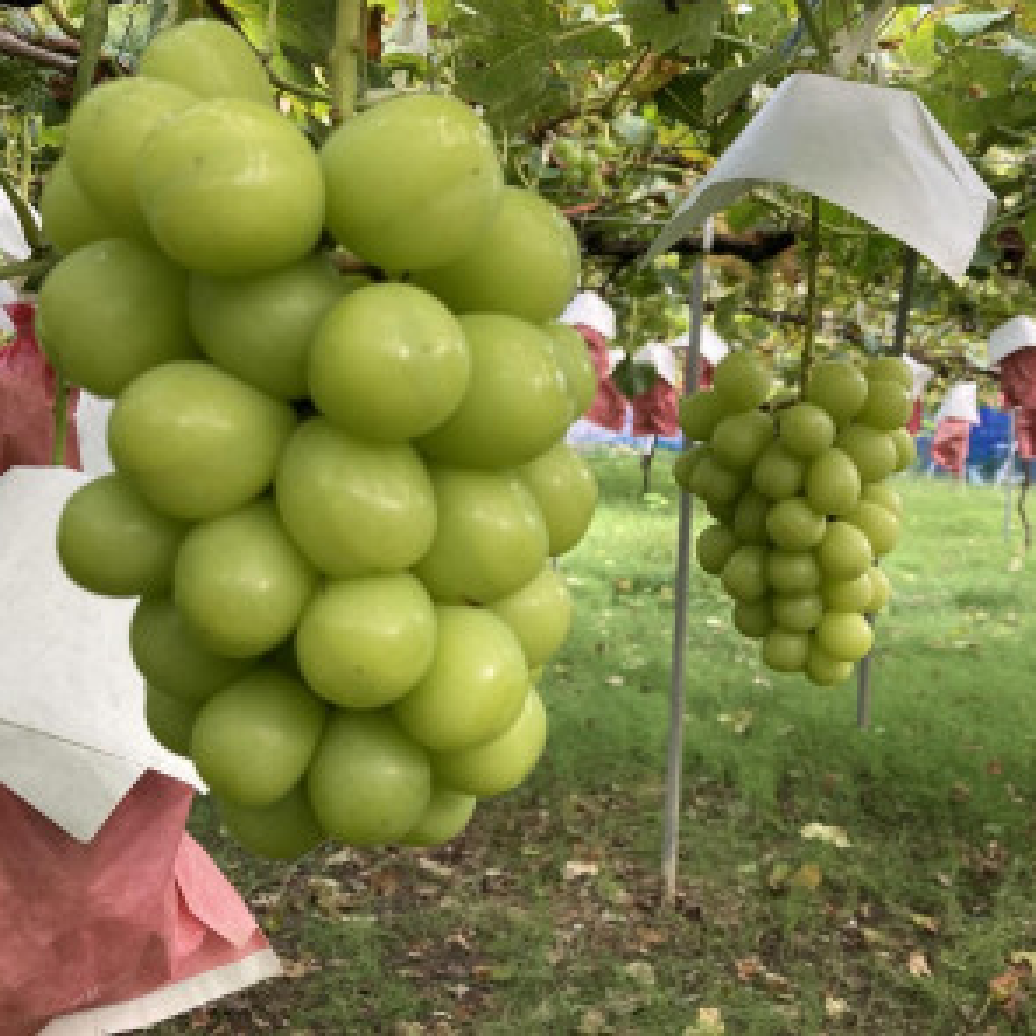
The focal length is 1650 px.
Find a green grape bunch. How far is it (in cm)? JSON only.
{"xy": [323, 442], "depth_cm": 37.4}
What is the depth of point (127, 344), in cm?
38.3
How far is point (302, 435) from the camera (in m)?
0.379
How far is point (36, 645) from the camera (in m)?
0.525
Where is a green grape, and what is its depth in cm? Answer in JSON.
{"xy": [411, 180], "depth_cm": 36.4}
